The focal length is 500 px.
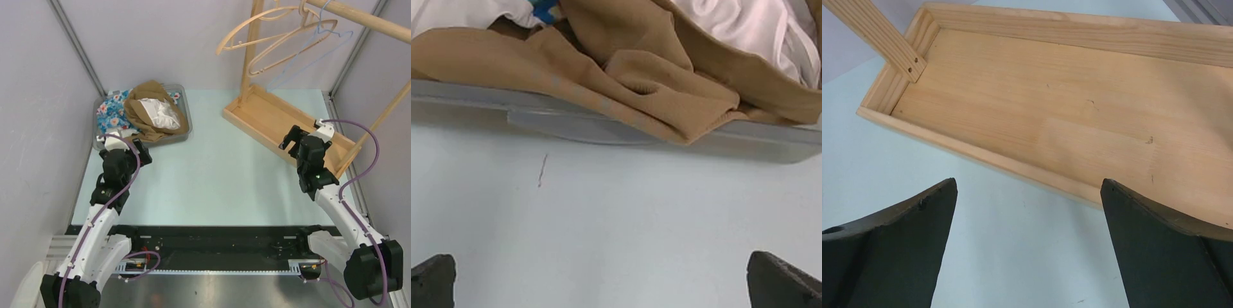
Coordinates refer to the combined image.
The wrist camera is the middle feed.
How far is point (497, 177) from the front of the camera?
335mm

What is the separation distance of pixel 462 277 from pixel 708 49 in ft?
0.671

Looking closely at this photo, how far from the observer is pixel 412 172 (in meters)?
0.322

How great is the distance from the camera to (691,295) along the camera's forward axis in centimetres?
33.4

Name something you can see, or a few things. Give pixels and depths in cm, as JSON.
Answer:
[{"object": "brown skirt", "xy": [615, 35], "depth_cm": 30.5}]

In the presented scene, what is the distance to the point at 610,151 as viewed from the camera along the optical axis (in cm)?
36.5

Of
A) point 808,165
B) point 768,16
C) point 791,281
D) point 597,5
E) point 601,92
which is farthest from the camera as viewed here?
point 808,165

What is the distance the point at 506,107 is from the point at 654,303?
15.8cm

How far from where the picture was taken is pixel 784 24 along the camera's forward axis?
337mm

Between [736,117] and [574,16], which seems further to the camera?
[574,16]

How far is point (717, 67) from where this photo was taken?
317 millimetres

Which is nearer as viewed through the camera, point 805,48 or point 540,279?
point 540,279

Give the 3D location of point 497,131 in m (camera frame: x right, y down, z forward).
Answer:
(-0.082, -0.015, 0.349)

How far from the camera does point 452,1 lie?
333 millimetres

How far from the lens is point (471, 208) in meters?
0.321

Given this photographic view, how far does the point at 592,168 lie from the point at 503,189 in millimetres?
65

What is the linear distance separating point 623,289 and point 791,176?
0.167 m

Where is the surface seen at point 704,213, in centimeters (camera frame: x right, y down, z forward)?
(6.4, 4.4, 36.3)
